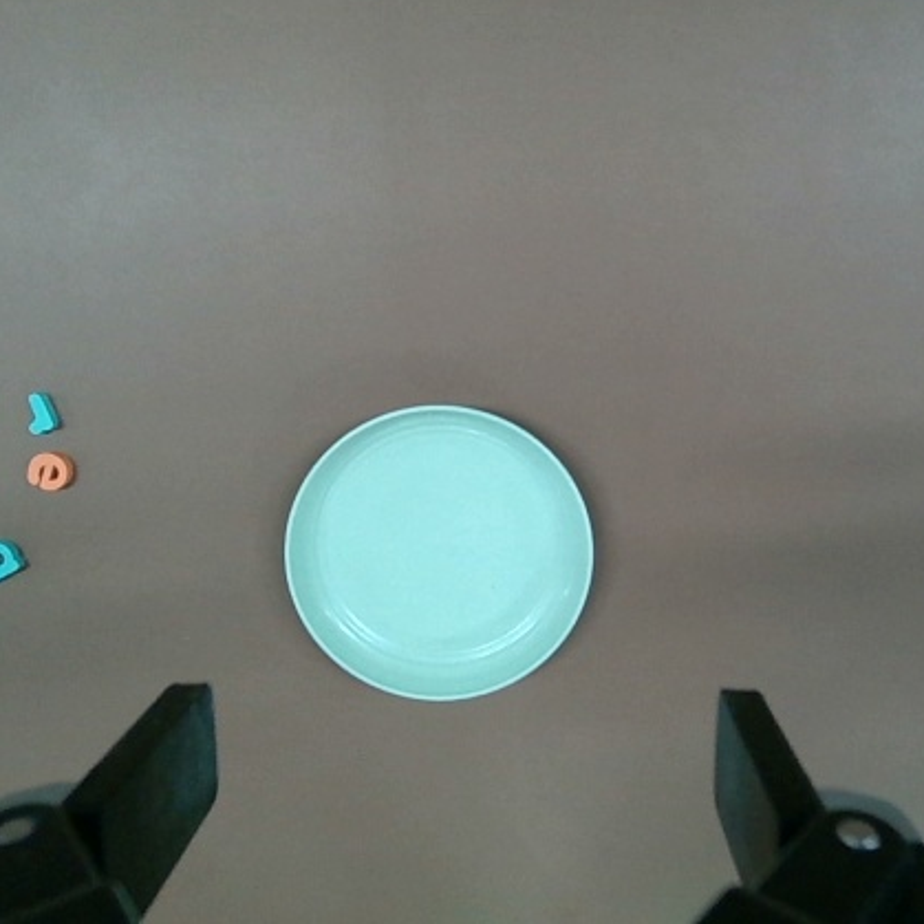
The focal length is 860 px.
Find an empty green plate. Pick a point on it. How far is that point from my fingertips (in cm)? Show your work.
Where the fingertips would meet: pixel (474, 708), depth ~ 16.4 cm
Empty green plate: pixel (442, 550), depth ~ 57.1 cm
Ahead = object depth - fingertip depth = 57.1 - 16.4 = 40.7 cm
Right of the fingertips ~ -4.8 cm
Down from the fingertips ~ 4.2 cm
Straight-line distance = sqrt(ahead**2 + right**2 + down**2) = sqrt(40.7**2 + (-4.8)**2 + 4.2**2) = 41.2 cm
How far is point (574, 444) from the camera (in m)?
0.566
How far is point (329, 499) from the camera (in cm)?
55.7
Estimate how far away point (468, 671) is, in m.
0.574
